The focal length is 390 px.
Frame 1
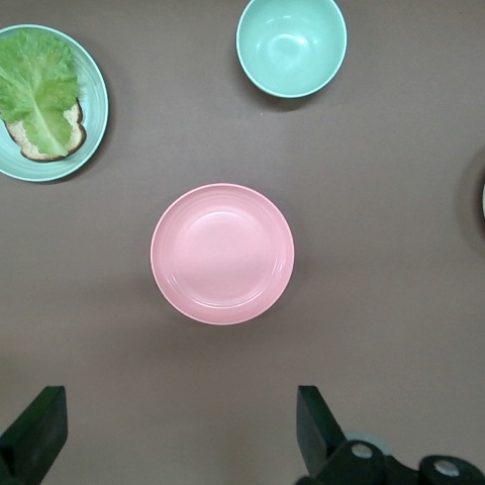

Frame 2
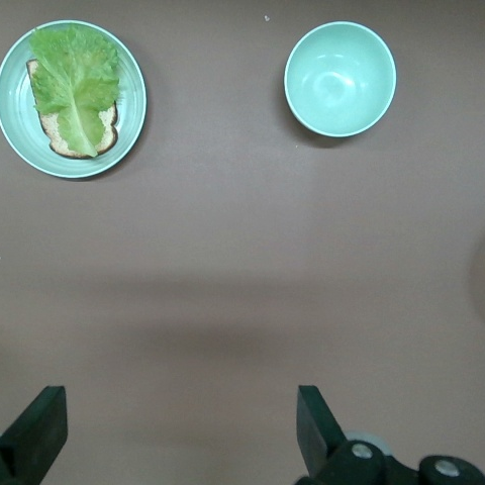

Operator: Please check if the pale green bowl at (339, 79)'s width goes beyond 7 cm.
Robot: Yes
